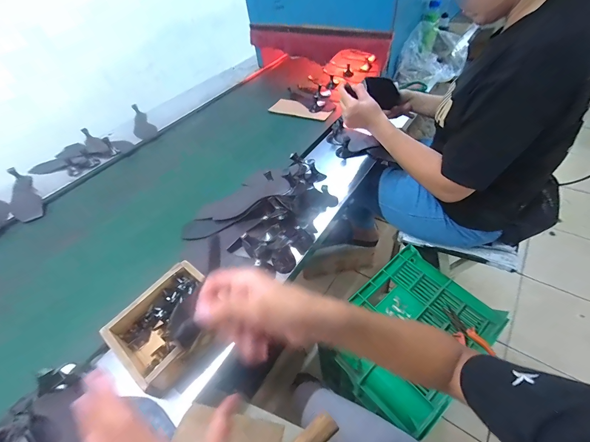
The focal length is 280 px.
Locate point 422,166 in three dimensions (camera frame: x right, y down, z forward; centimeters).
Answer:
(27.8, -11.9, 60.1)

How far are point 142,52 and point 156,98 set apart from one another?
11.58 inches

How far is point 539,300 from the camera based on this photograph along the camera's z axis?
4.093 feet

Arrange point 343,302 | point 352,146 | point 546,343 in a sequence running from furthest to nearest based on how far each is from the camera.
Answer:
point 546,343 > point 352,146 > point 343,302

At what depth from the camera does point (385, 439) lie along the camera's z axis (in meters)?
0.532

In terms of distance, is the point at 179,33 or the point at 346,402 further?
the point at 179,33

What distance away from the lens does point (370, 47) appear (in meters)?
0.997

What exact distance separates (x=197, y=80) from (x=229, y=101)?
4.323ft

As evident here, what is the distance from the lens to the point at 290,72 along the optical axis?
1.267m

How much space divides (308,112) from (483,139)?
2.016 feet

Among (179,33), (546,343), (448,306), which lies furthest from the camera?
(179,33)

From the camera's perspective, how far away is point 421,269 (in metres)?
0.799

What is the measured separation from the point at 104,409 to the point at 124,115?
7.422 feet

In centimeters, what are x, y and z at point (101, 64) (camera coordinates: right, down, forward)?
(-129.8, -105.6, 189.3)

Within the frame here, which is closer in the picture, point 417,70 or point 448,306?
point 448,306

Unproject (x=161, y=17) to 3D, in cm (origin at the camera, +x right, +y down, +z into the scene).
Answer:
(-92.7, -141.3, 195.0)

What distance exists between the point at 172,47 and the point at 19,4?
827 mm

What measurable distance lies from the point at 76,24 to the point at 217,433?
100.80 inches

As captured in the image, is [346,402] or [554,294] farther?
[554,294]

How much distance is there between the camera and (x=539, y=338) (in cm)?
118.4

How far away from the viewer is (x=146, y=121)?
1.118m

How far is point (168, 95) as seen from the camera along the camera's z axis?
2.133 m

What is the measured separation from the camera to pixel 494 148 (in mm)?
608
